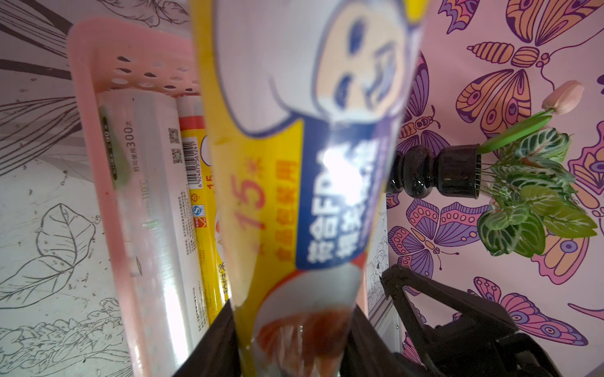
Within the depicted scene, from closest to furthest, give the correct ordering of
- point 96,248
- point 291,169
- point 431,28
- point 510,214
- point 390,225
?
point 291,169, point 96,248, point 510,214, point 431,28, point 390,225

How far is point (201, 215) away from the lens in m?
0.17

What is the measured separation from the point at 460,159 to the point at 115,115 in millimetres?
462

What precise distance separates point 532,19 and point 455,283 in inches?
20.34

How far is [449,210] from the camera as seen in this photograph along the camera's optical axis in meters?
0.50

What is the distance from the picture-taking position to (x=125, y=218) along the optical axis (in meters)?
0.13

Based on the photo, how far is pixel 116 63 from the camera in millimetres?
116

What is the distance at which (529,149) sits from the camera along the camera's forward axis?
350mm

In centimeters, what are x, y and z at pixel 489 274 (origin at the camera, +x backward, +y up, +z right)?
(-46.4, -18.4, 43.2)

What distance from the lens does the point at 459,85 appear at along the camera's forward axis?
447 millimetres

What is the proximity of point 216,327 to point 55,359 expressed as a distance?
172 millimetres

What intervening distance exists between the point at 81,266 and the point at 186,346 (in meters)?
0.09

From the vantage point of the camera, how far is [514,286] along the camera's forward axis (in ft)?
1.44

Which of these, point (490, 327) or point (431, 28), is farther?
point (431, 28)

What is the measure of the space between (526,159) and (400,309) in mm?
391

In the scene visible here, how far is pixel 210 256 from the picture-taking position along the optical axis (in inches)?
7.06

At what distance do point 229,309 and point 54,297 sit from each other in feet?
0.52

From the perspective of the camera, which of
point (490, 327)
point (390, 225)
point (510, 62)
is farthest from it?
point (390, 225)

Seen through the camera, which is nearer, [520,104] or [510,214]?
[510,214]

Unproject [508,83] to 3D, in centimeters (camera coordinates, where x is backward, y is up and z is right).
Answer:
(-40.1, 18.1, 40.9)

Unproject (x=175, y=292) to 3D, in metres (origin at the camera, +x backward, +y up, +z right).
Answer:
(-0.157, -0.074, -0.088)

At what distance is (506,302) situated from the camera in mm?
452

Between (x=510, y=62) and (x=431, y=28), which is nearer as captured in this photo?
(x=510, y=62)
